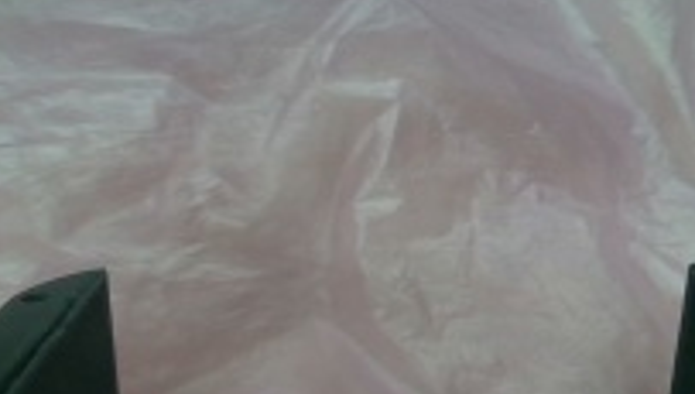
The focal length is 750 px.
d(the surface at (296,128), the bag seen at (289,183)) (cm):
1.2
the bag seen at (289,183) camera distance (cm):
13.0
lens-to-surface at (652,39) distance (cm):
15.1
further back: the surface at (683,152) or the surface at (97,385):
surface at (683,152)
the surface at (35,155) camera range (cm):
13.1
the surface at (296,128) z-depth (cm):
13.7
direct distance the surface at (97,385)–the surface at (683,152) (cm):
10.7
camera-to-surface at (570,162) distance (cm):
13.4
